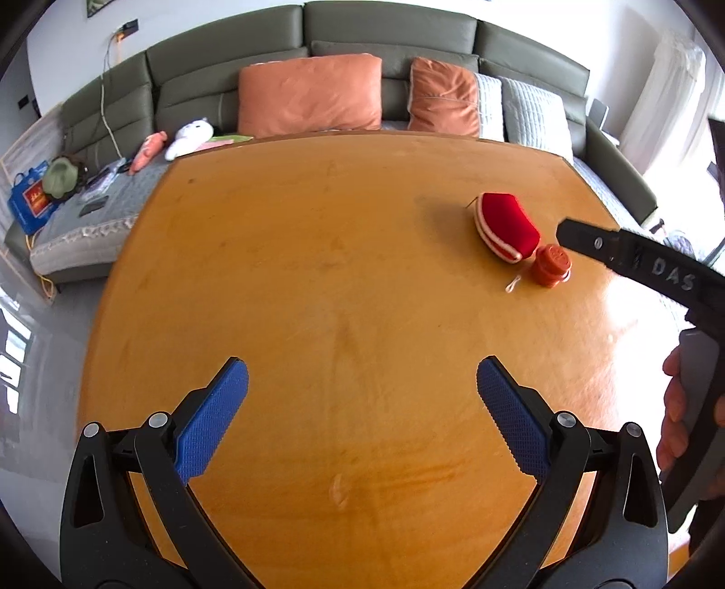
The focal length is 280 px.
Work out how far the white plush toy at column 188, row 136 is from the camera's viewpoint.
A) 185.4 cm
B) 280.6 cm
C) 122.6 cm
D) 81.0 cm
D

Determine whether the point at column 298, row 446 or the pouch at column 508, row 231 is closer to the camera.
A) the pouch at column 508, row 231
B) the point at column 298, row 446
B

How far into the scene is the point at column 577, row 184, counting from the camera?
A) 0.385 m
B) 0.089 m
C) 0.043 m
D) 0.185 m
A

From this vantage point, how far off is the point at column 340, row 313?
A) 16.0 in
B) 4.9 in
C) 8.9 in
C

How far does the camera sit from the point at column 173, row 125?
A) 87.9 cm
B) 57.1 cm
A

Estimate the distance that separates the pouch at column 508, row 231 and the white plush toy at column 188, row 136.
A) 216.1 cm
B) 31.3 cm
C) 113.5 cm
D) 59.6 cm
C

